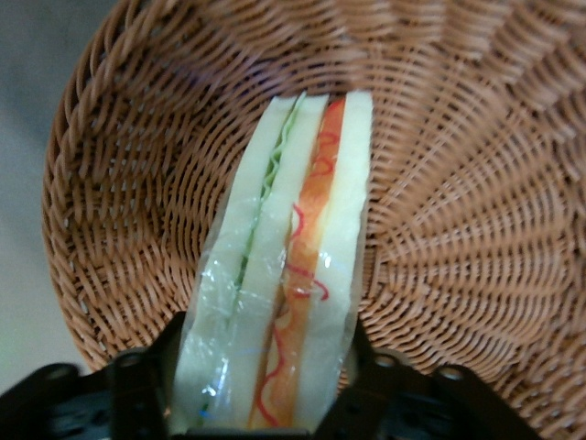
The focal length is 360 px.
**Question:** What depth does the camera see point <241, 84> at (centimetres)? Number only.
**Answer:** 17.3

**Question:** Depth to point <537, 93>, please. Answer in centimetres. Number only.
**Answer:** 14.5

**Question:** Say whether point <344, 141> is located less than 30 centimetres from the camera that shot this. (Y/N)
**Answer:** Y.

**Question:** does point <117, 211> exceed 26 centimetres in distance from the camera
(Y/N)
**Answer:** N.

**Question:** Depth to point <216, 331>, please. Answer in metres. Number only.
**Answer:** 0.112

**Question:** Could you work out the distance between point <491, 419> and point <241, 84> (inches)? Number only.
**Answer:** 6.4

